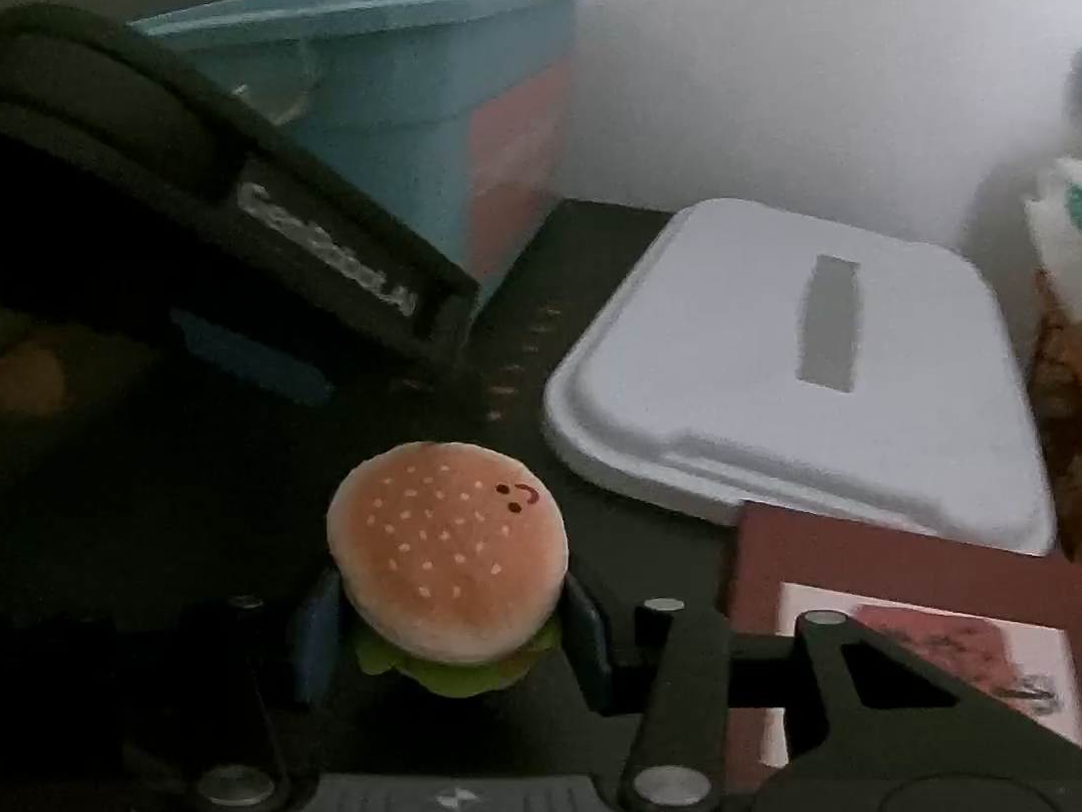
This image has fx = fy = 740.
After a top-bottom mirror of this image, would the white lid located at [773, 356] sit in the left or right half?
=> right
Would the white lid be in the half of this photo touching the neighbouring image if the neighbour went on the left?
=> no
